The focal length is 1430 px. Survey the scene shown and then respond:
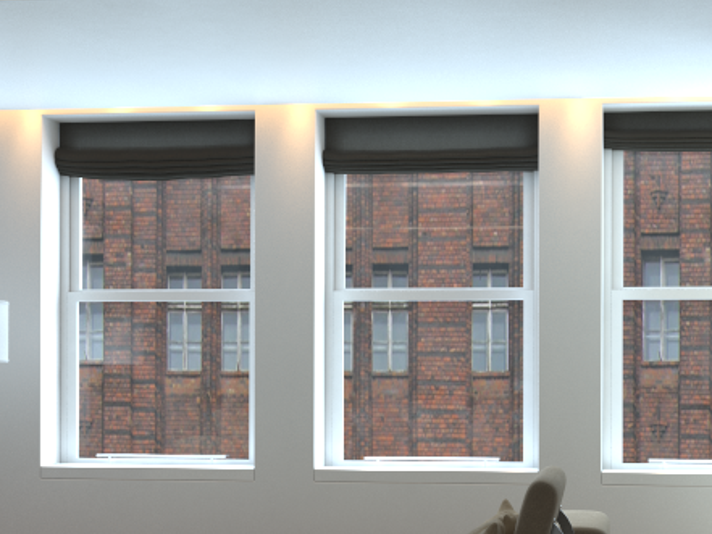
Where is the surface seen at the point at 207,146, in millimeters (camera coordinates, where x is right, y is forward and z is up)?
(-989, 9776, 806)

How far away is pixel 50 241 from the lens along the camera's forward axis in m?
9.80

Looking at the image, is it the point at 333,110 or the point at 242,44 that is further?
the point at 333,110

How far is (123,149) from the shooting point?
9.87m

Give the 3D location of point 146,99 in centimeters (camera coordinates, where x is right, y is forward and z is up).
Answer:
(-129, 908, 103)

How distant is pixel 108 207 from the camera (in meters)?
9.97

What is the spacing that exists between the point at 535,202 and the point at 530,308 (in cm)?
70

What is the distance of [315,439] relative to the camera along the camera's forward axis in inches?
364

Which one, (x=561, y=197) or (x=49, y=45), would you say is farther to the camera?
(x=561, y=197)

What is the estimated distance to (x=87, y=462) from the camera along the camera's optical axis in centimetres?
982

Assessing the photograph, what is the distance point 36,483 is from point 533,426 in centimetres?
330

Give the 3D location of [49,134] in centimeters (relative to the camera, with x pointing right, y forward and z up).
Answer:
(-204, 982, 88)

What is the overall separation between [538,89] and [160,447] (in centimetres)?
352

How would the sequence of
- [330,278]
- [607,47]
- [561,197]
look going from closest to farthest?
1. [607,47]
2. [561,197]
3. [330,278]

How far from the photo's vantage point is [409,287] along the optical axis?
9.55m

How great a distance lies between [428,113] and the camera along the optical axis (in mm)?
9451

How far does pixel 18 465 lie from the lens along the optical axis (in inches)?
376

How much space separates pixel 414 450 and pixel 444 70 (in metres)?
2.67

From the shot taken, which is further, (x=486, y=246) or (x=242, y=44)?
(x=486, y=246)

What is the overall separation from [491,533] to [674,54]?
12.5ft

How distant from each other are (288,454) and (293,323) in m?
0.85

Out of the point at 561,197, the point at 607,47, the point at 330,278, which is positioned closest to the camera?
the point at 607,47

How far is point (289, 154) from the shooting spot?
938 centimetres
